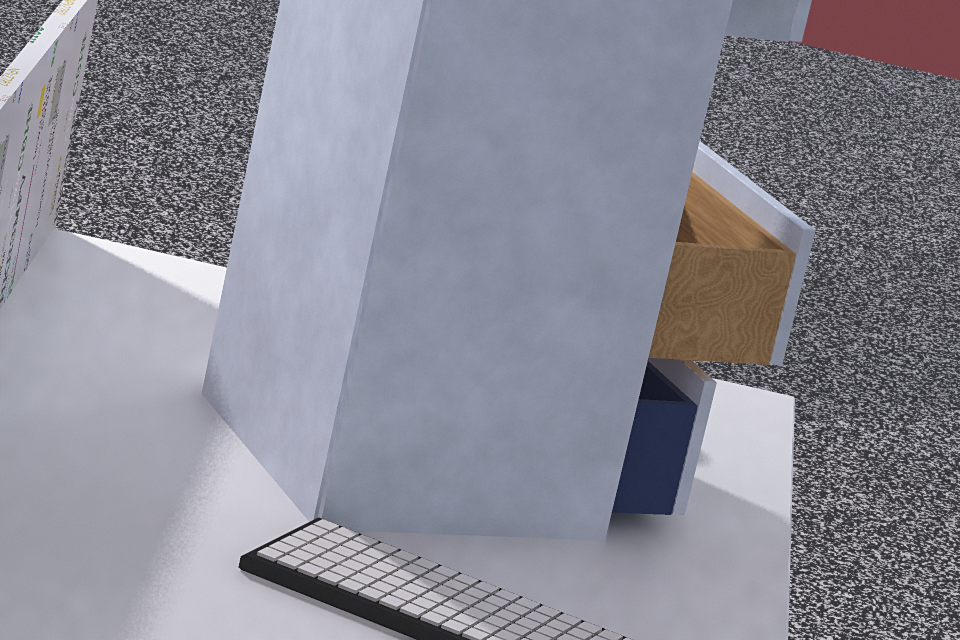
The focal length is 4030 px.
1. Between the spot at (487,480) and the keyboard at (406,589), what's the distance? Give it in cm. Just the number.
20
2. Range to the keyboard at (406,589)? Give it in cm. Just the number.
325
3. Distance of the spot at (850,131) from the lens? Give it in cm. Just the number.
764
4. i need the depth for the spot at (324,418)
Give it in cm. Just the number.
337
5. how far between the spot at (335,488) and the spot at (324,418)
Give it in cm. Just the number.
6
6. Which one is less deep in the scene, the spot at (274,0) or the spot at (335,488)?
spot at (335,488)
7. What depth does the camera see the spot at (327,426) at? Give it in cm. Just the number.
336
